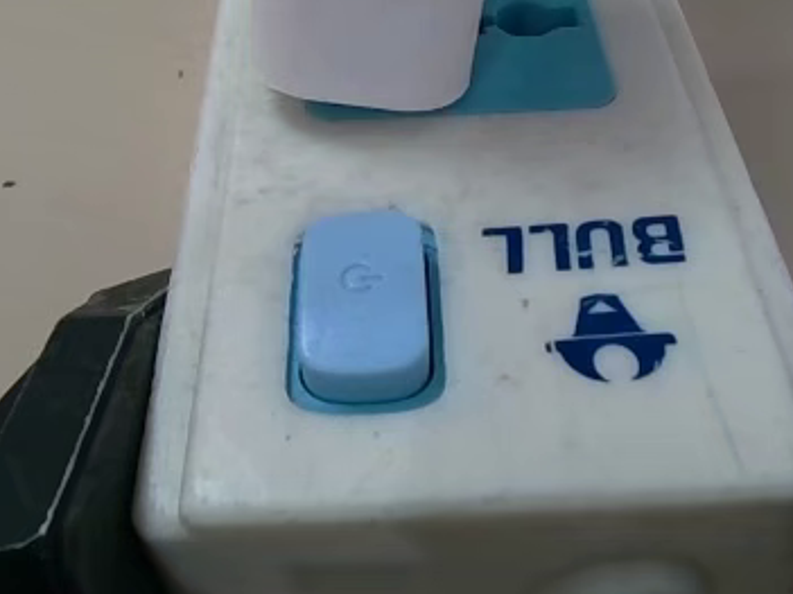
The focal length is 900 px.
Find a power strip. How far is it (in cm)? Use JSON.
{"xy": [620, 441], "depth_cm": 6.6}
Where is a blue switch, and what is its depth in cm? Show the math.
Position in the image: (364, 297)
Edge pixels: (292, 309), (430, 309)
Span in pixels = 430 - 292 = 138 px
Physical span ≈ 1.1 cm
Depth = focal length × physical span / span in pixels = 900 × 1.1 / 138 = 7.2 cm
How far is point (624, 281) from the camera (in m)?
0.075
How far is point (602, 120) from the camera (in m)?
0.088
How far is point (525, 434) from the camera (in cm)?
6.7
